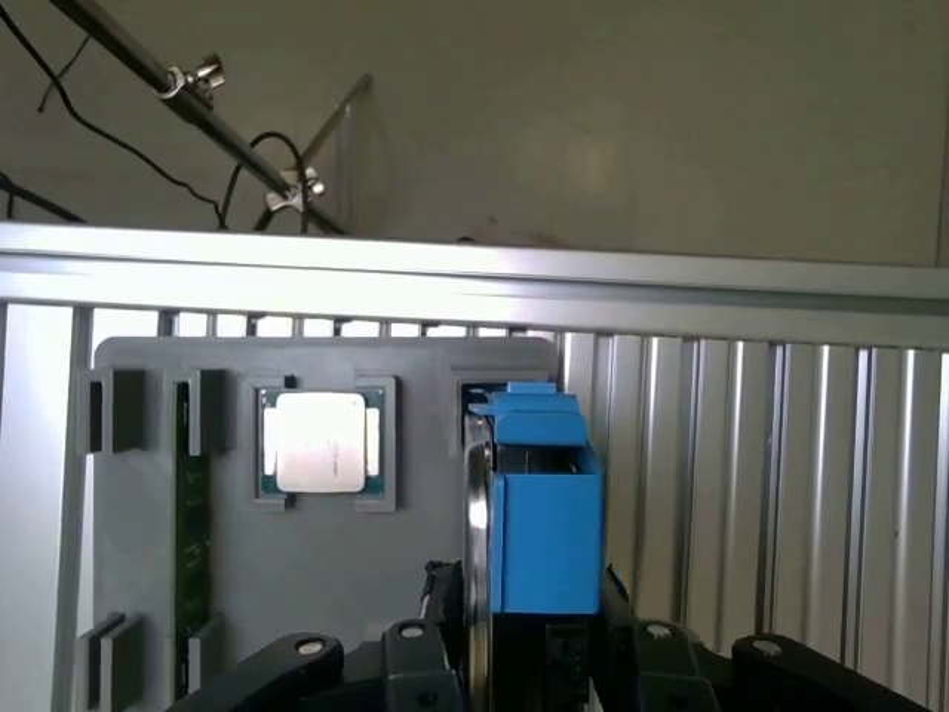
width (the small square silver CPU chip) ... 4 centimetres.
